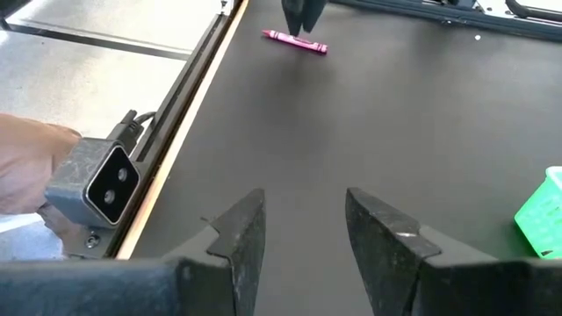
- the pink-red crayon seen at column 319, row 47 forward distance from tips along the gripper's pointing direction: 301 mm.
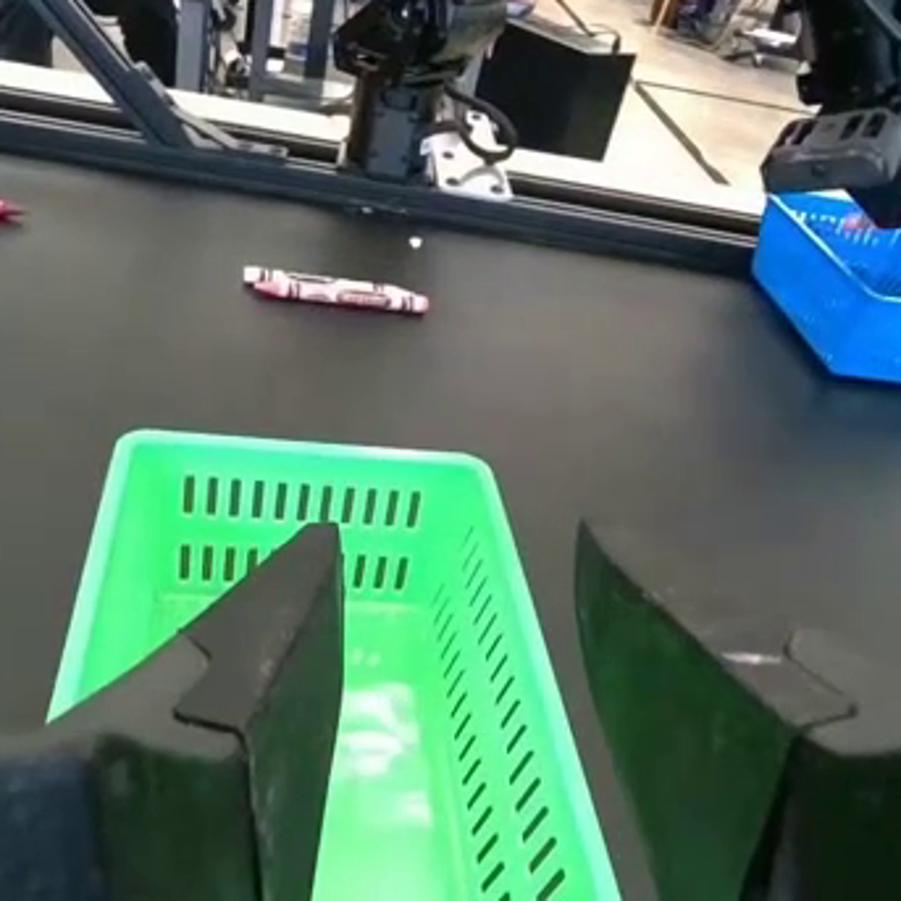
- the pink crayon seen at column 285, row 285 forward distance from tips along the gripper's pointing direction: 349 mm.
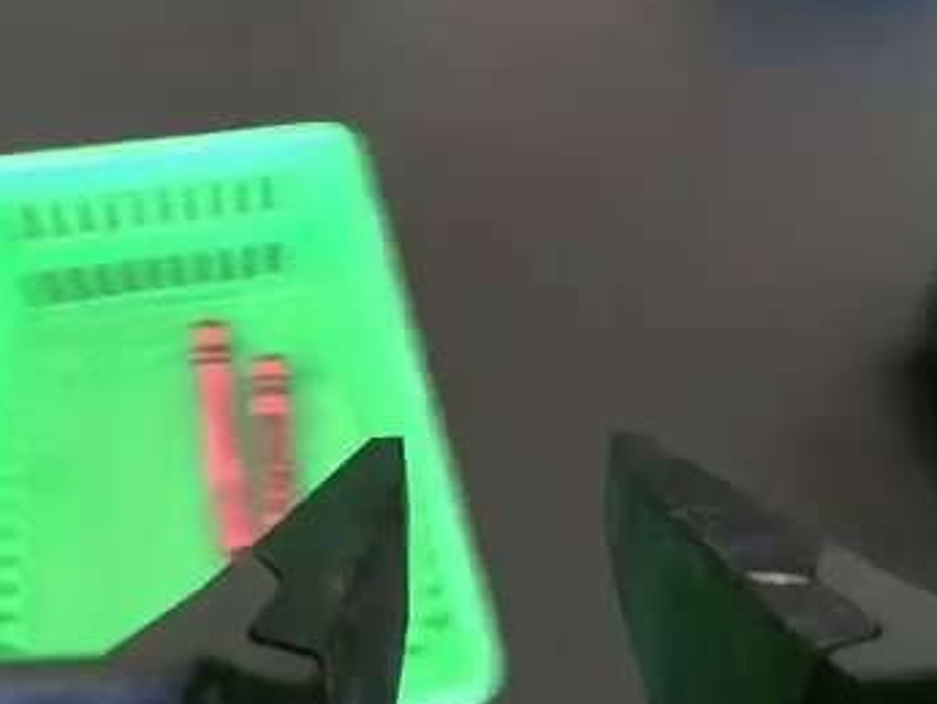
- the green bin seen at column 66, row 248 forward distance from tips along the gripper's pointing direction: 137 mm.
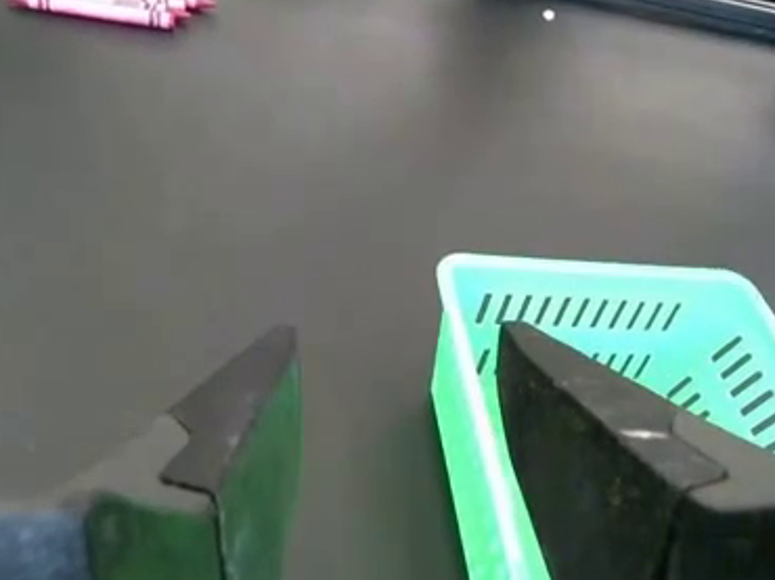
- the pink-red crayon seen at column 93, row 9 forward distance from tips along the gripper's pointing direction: 301 mm.
